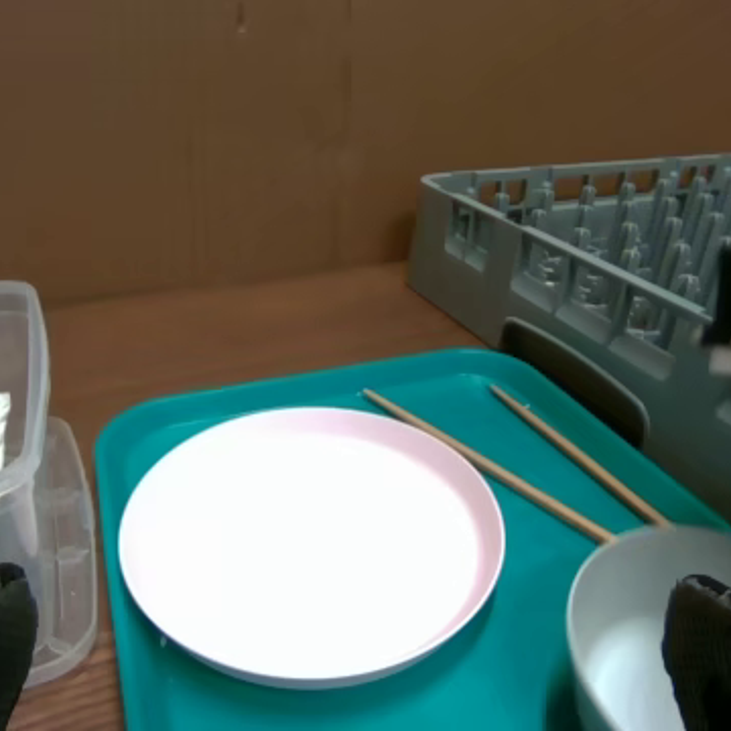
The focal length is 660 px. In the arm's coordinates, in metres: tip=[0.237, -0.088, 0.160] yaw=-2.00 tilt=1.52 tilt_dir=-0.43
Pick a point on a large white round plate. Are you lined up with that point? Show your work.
Large white round plate: at (313, 537)
Spot straight below the gripper: below the image
Offset right in the image ≈ -0.011 m
Offset up in the image ≈ 0.187 m
Image right, in the arm's axes = (cos(yaw), sin(yaw)) = (cos(-2.00), sin(-2.00)) = (-0.416, -0.909)
Image up, in the arm's axes = (-sin(yaw), cos(yaw)) = (0.909, -0.416)
Move = offset right × image right + offset up × image up = -0.011 × (-0.416, -0.909) + 0.187 × (0.909, -0.416) = (0.175, -0.068) m
Target = tip + move = (0.237, -0.088) + (0.175, -0.068) = (0.412, -0.156) m
Distance to move = √(0.175² + (-0.068)²) = 0.188 m
Lined up (within 0.02 m)? 0.188 ≥ 0.02, so no
